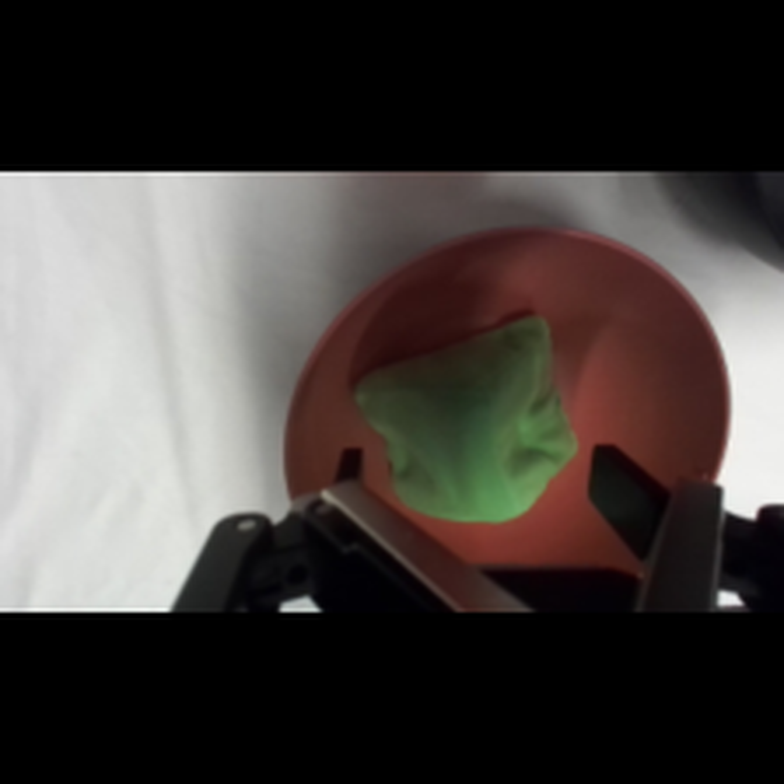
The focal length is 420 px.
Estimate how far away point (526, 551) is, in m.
0.221
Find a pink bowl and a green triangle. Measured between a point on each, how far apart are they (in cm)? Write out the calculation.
Pink bowl: at (656, 334), depth ≈ 17.0 cm
Green triangle: at (470, 439), depth ≈ 18.0 cm
Gap across the image ≈ 8.5 cm
Depth gap = 18.0 - 17.0 = 1.0 cm
Total distance = √(gap across the image² + depth gap²) = √(8.5² + 1.0²) = 8.6 cm
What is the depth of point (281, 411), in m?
0.216
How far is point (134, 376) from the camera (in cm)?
20.5
